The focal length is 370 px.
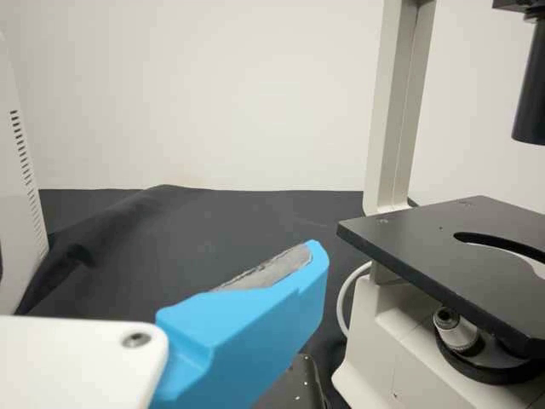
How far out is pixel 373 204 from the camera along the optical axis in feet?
1.121

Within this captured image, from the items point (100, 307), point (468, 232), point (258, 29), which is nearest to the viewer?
point (468, 232)

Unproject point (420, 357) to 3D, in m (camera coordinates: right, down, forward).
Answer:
(0.121, 0.121, 0.299)

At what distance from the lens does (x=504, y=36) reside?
2.725 feet

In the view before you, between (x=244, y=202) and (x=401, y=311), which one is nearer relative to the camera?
(x=401, y=311)

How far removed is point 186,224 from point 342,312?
0.447 meters

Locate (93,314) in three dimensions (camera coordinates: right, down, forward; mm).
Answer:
(-240, 150, 512)

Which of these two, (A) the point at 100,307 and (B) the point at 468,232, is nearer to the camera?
(B) the point at 468,232

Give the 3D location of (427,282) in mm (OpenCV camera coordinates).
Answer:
(99, 48, 234)

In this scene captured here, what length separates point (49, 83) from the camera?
0.975m

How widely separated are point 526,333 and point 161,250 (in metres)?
0.611

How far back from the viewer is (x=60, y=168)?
1.058 m

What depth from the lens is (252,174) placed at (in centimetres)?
101.9

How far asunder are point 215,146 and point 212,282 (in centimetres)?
49.5

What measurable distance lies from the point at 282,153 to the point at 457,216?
0.678 meters

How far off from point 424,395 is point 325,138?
0.742 meters

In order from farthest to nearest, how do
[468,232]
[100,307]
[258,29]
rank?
[258,29] > [100,307] > [468,232]

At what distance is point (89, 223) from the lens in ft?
2.353

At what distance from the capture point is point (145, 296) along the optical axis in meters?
0.559

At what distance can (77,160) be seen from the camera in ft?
3.435

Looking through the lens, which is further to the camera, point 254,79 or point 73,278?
point 254,79

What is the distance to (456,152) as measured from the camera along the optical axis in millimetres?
935

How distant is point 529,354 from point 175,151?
94.0 centimetres
